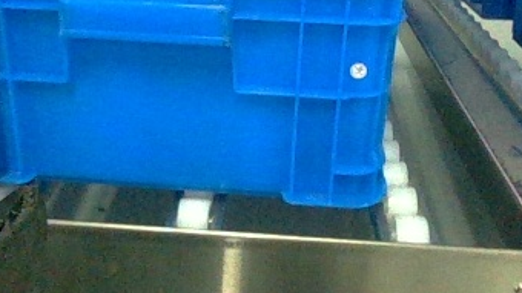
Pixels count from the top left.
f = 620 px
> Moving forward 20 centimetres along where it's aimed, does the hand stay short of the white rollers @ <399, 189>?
yes
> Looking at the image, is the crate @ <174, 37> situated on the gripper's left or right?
left
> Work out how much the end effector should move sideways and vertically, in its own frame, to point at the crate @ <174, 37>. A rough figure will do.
5 centimetres left, then 9 centimetres down
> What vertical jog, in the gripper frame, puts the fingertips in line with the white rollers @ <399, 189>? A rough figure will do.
23 centimetres down
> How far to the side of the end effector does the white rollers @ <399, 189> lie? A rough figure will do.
11 centimetres right
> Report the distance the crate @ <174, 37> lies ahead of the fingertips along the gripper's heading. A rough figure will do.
25 centimetres
